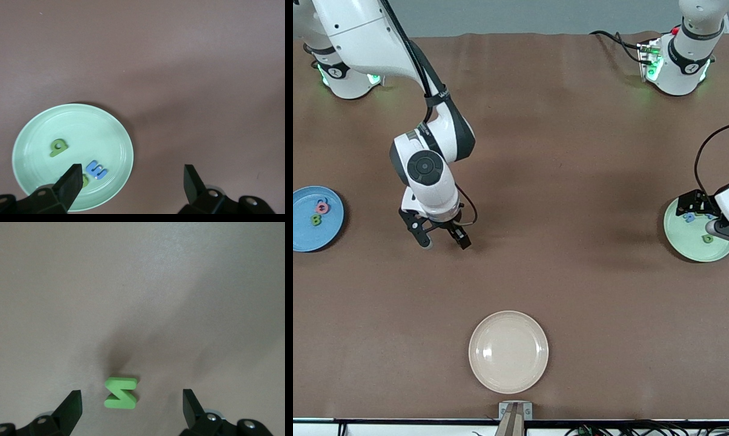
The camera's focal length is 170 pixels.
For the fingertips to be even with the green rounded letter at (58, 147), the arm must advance 14.5 cm.
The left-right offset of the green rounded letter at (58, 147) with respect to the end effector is 14.6 cm left.
